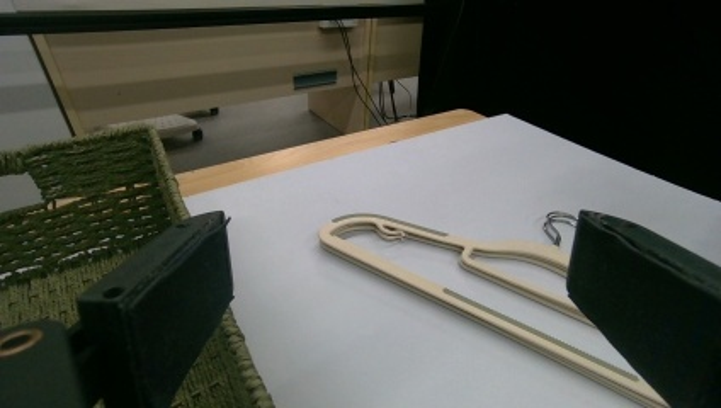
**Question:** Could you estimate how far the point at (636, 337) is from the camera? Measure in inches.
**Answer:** That's 2.9 inches.

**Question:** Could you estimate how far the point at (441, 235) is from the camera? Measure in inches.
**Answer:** That's 15.6 inches.

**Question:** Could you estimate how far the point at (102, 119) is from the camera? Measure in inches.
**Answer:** That's 49.3 inches.

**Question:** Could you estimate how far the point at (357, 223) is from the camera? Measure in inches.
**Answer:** That's 16.0 inches.

